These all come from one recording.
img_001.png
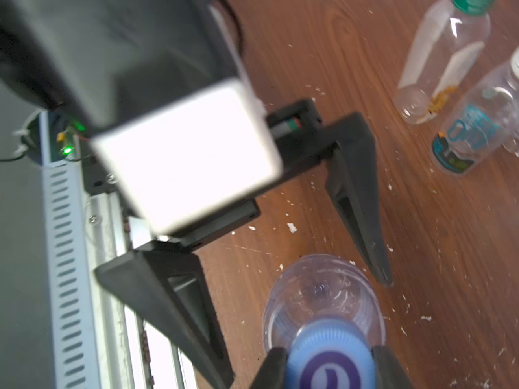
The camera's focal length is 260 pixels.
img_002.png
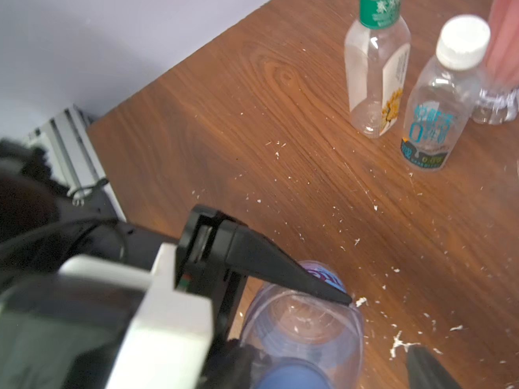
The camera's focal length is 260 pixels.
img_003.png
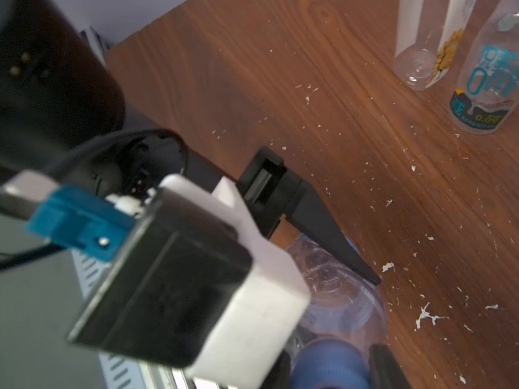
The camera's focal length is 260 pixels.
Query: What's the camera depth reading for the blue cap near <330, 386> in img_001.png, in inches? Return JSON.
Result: {"value_in": 2.9}
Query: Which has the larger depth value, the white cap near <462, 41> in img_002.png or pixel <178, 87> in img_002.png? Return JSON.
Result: {"value": "pixel <178, 87> in img_002.png"}
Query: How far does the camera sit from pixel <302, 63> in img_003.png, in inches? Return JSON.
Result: {"value_in": 15.7}
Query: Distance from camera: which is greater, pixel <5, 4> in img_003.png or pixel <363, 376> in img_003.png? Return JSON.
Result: {"value": "pixel <5, 4> in img_003.png"}
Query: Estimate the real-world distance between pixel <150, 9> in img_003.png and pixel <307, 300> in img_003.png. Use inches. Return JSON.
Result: {"value_in": 23.7}
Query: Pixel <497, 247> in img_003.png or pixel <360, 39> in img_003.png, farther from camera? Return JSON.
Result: {"value": "pixel <360, 39> in img_003.png"}
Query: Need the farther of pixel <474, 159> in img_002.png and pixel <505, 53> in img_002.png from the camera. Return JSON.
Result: {"value": "pixel <474, 159> in img_002.png"}
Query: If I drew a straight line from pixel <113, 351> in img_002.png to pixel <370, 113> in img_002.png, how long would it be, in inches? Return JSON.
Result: {"value_in": 13.4}
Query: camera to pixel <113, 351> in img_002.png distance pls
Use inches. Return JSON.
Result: {"value_in": 2.7}
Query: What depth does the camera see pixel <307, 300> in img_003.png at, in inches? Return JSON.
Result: {"value_in": 2.7}
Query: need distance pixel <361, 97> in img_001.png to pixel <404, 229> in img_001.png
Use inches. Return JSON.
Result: {"value_in": 8.1}
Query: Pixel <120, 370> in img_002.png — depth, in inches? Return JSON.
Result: {"value_in": 2.7}
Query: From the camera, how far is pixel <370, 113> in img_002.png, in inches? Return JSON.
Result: {"value_in": 12.9}
